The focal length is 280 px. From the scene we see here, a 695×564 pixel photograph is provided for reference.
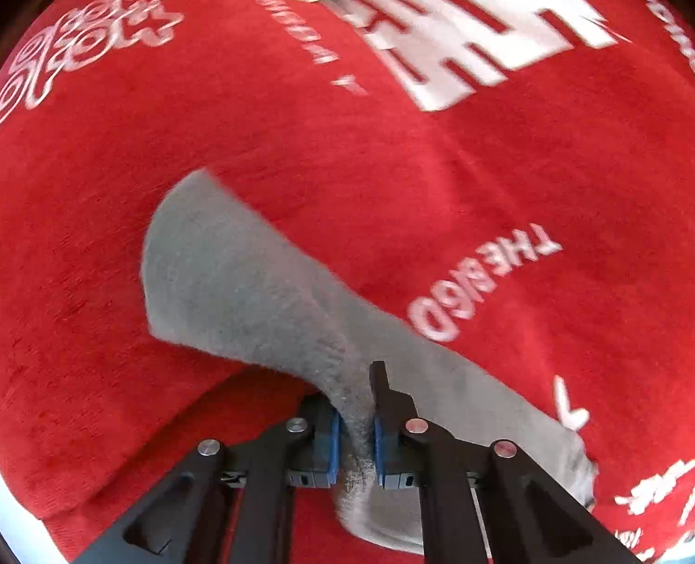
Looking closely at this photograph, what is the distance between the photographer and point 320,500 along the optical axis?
0.358 feet

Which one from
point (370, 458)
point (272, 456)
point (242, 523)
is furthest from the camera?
point (370, 458)

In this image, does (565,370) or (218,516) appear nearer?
(218,516)

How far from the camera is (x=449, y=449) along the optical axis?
60 mm

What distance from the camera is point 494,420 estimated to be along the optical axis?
15.9cm

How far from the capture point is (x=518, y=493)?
0.139 ft

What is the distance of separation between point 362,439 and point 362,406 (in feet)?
0.038

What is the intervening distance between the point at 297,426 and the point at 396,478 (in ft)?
0.103

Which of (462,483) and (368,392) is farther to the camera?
(368,392)

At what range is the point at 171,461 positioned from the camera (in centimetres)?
9.1

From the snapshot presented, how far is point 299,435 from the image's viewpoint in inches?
2.74

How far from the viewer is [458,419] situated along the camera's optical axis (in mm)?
149

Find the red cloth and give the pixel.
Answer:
[448, 166]

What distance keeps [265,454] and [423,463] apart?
41 millimetres

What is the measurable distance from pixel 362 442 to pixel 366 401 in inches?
0.57

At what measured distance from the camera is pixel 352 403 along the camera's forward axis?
0.087m

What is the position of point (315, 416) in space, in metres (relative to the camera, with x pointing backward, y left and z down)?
(-0.080, 0.010, 0.041)

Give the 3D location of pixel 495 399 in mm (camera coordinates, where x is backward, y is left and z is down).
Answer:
(-168, -104, 82)
